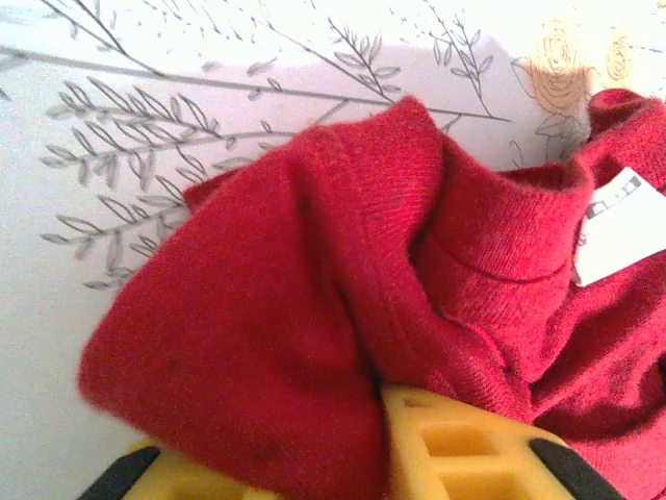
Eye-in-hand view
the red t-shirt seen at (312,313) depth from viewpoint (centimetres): 7.7
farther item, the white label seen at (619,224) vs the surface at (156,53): white label seen at (619,224)
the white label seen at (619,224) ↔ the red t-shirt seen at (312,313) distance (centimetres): 8.3
